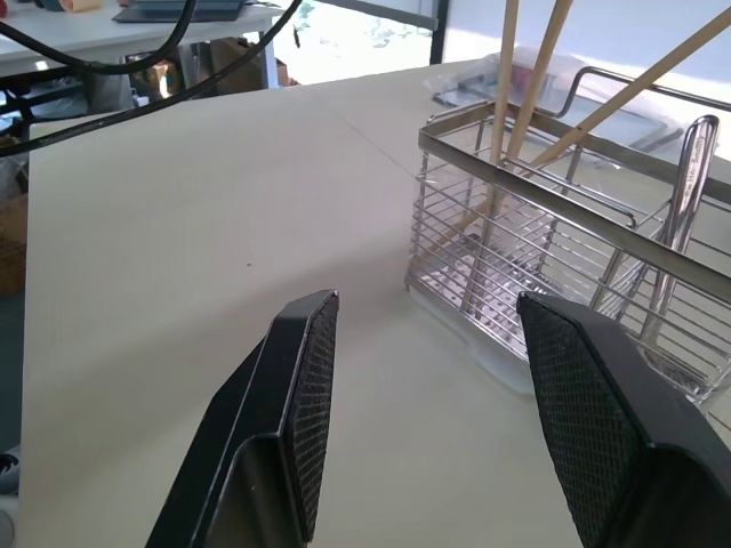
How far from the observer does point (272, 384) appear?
6.6cm

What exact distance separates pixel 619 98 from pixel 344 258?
9.15 inches

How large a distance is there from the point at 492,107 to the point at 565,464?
0.27 metres

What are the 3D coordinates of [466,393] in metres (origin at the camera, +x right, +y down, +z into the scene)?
(0.070, 0.078, 0.293)

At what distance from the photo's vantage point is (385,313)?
34.7 cm

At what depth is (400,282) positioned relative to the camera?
372 millimetres

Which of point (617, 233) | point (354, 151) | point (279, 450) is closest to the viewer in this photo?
point (279, 450)

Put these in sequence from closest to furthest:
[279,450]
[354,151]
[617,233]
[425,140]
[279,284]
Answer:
[279,450] < [617,233] < [425,140] < [279,284] < [354,151]

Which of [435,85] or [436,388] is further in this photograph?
[435,85]

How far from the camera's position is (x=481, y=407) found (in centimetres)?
28.4

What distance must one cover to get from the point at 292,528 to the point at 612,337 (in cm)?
5.9

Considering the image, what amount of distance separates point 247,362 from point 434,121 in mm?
239

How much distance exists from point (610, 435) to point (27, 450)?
313 millimetres

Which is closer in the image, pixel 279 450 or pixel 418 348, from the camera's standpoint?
pixel 279 450

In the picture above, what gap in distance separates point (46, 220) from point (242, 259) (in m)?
0.21

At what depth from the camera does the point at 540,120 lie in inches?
10.43

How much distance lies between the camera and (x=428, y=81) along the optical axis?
755 mm

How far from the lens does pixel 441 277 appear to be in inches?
14.41

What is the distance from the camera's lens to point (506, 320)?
32.8 cm

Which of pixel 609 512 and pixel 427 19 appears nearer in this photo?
pixel 609 512

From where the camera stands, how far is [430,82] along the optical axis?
29.48 inches

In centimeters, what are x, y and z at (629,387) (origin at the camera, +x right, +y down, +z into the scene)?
(3.8, 1.6, 6.3)

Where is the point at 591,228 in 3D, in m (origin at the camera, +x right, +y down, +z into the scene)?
(0.105, -0.021, 0.203)
